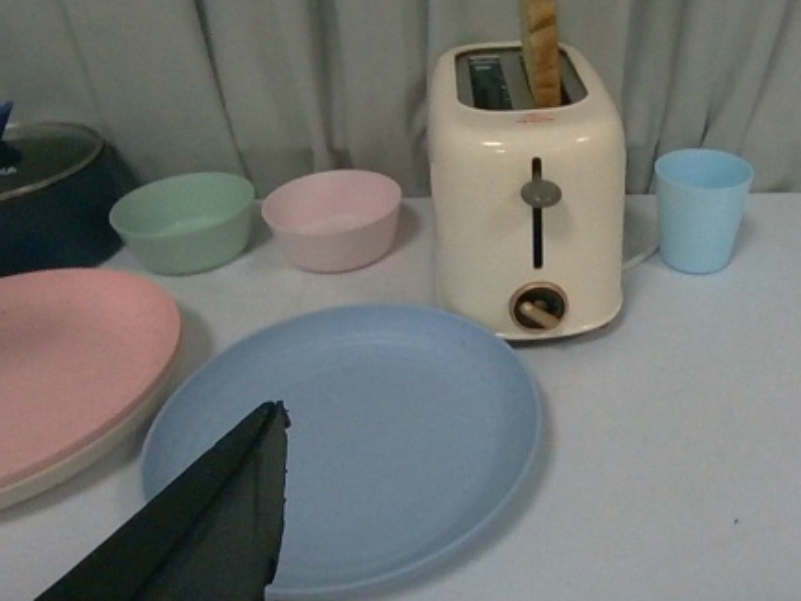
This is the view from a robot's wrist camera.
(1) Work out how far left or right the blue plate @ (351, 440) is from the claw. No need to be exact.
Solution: Left: 0.10 m
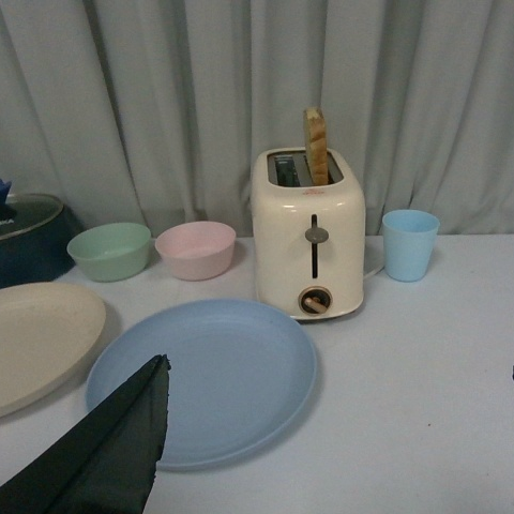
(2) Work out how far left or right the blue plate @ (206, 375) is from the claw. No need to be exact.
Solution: Left: 0.10 m
